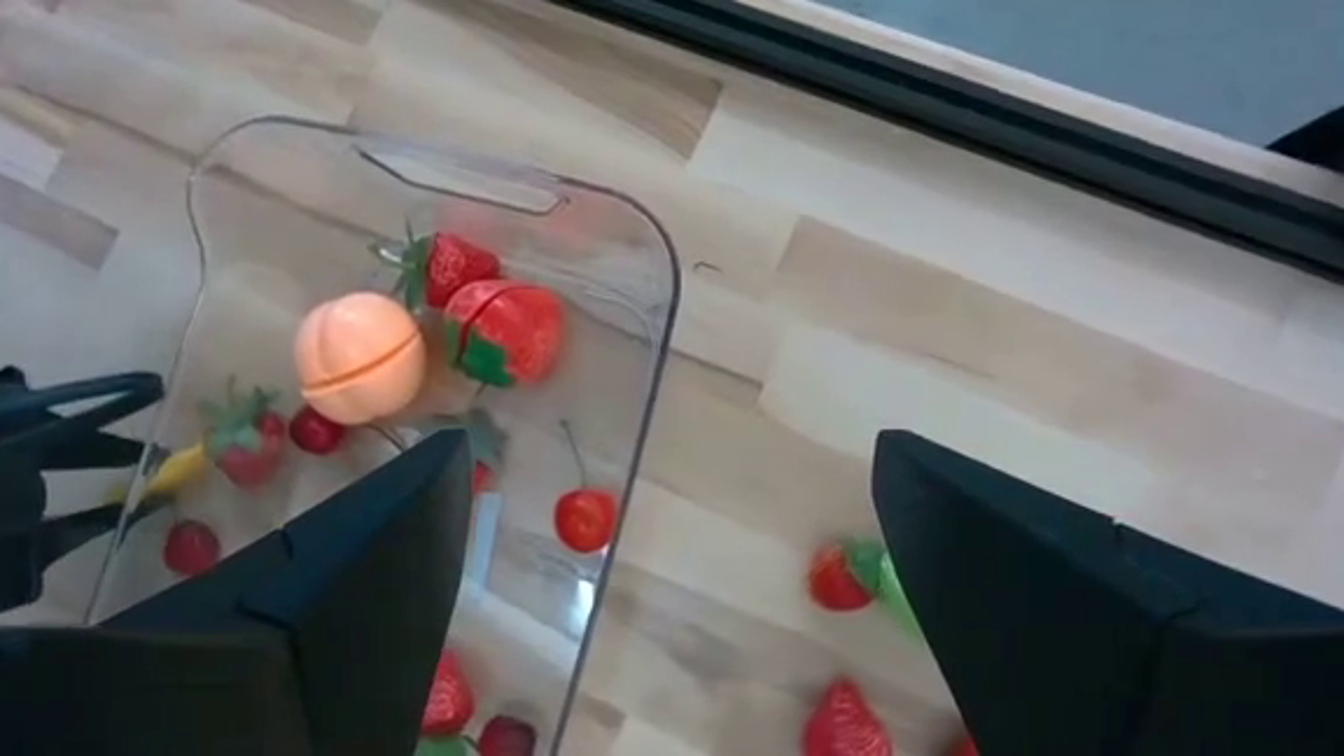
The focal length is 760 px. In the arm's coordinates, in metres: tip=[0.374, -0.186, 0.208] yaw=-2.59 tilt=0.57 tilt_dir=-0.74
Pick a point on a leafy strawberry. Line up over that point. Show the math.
Leafy strawberry: pixel (845, 561)
Going straight down, the gripper lands at: (740, 472)
Gap right in the image ≈ 0.040 m
Gap up in the image ≈ -0.035 m
Image right, in the arm's axes = (cos(yaw), sin(yaw)) = (cos(-2.59), sin(-2.59)) = (-0.852, -0.524)
Image up, in the arm's axes = (-sin(yaw), cos(yaw)) = (0.524, -0.852)
Move = gap right * image right + gap up * image up = 0.040 * (-0.852, -0.524) + (-0.035) * (0.524, -0.852) = (-0.052, 0.009) m
Goal = tip + move = (0.374, -0.186) + (-0.052, 0.009) = (0.322, -0.177) m
Length of the move = sqrt((-0.052)^2 + 0.009^2) = 0.053 m
Lined up before moving (within 0.02 m)? 0.053 >= 0.02, so no
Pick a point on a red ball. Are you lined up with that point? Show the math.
Red ball: pixel (586, 509)
Going straight down, the gripper lands at: (740, 472)
Gap right in the image ≈ -0.061 m
Gap up in the image ≈ -0.015 m
Image right, in the arm's axes = (cos(yaw), sin(yaw)) = (cos(-2.59), sin(-2.59)) = (-0.852, -0.524)
Image up, in the arm's axes = (-sin(yaw), cos(yaw)) = (0.524, -0.852)
Move = gap right * image right + gap up * image up = -0.061 * (-0.852, -0.524) + (-0.015) * (0.524, -0.852) = (0.044, 0.045) m
Goal = tip + move = (0.374, -0.186) + (0.044, 0.045) = (0.418, -0.141) m
Length of the move = sqrt(0.044^2 + 0.045^2) = 0.063 m
Lined up (within 0.02 m)? 0.063 >= 0.02, so no
